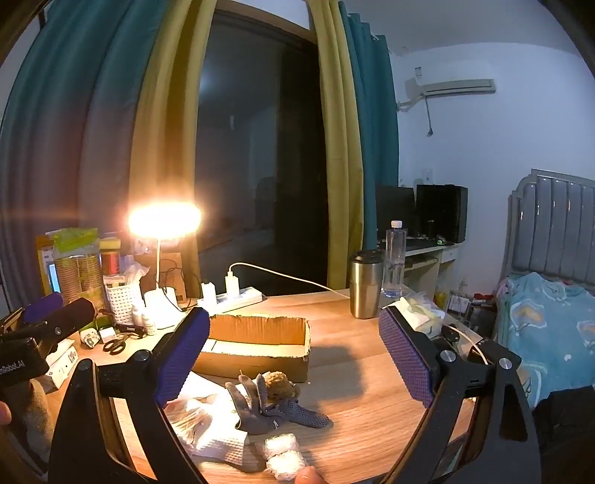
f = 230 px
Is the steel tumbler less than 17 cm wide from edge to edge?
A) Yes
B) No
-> A
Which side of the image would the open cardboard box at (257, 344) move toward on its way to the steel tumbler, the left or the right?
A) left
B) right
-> B
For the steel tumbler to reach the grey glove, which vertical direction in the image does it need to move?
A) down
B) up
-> A
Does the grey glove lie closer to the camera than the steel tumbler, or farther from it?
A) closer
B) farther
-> A
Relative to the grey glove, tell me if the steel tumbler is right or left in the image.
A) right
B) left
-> A
